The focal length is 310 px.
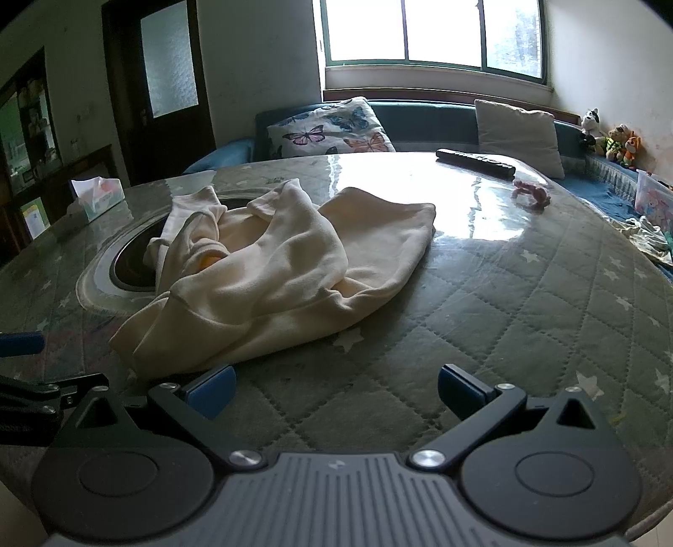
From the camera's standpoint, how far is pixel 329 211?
1.077ft

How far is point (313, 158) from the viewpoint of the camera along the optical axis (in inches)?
24.17

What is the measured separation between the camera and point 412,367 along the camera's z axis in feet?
0.608

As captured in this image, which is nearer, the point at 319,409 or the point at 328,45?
the point at 319,409

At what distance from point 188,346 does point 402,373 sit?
0.130 meters

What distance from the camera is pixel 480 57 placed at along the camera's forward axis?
77.36 inches

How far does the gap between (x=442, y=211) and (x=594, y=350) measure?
246mm

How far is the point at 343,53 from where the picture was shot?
6.867ft

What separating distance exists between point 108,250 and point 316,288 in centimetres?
37.5

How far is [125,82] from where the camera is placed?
167.1 centimetres

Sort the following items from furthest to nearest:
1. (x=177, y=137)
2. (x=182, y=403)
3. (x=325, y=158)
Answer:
1. (x=177, y=137)
2. (x=325, y=158)
3. (x=182, y=403)

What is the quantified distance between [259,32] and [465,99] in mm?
1579

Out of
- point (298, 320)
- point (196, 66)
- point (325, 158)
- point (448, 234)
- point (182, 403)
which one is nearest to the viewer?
point (182, 403)

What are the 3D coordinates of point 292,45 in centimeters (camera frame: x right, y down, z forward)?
(-27.7, -156.9, 151.7)

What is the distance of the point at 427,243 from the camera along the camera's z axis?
28.0cm

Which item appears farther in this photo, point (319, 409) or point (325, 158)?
point (325, 158)

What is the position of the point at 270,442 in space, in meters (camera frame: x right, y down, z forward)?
(-0.035, 0.080, 0.153)

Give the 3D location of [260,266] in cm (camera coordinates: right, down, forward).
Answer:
(-5.4, -1.8, 22.0)

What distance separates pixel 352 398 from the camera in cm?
17.2

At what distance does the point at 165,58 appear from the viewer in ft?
5.788

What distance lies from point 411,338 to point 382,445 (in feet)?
0.263

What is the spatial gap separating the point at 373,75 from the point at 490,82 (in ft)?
3.359

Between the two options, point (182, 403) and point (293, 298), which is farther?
point (293, 298)
